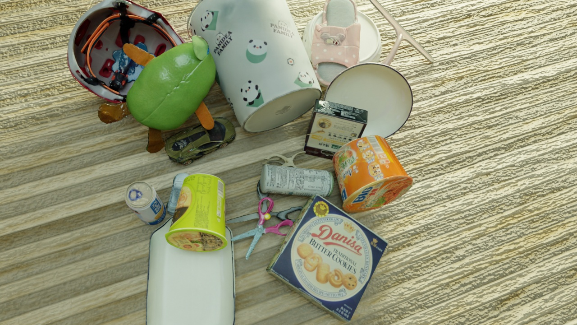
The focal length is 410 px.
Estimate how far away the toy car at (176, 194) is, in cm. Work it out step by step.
Edges: (183, 173), (168, 212)
Actual span across the view ≈ 8.7 cm
Apparent span = √((183 − 168)² + (212 − 173)²) = 42 px
Depth = focal length × actual span ÷ apparent span = 410 × 8.7 ÷ 42 = 84.9 cm
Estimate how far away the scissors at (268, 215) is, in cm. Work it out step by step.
Edges: (258, 182), (246, 259)
Actual span across the view ≈ 16.0 cm
Apparent span = √((258 − 246)² + (259 − 182)²) = 78 px
Depth = focal length × actual span ÷ apparent span = 410 × 16.0 ÷ 78 = 84.1 cm
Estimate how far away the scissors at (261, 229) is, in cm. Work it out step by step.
Edges: (246, 259), (289, 219)
Actual span across the view ≈ 11.7 cm
Apparent span = √((289 − 246)² + (259 − 219)²) = 59 px
Depth = focal length × actual span ÷ apparent span = 410 × 11.7 ÷ 59 = 81.3 cm
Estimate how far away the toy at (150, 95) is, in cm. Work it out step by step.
Edges: (99, 117), (213, 117)
Actual span across the view ≈ 22.1 cm
Apparent span = 213 − 99 = 114 px
Depth = focal length × actual span ÷ apparent span = 410 × 22.1 ÷ 114 = 79.5 cm
